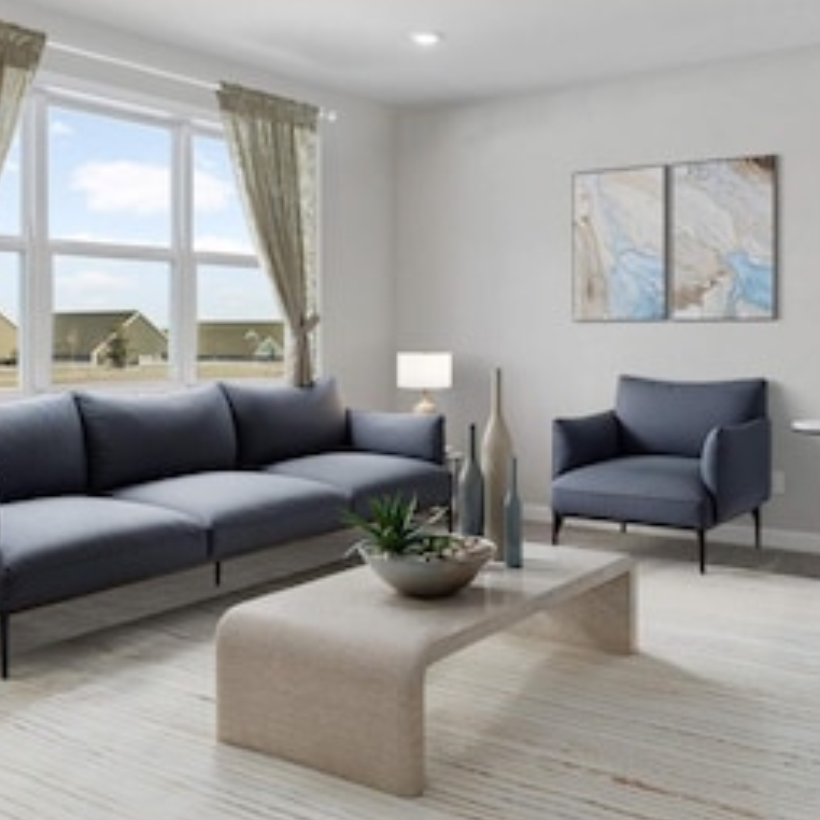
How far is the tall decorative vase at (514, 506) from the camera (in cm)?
342.2
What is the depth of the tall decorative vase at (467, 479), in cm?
342.6
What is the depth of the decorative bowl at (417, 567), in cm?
296.3
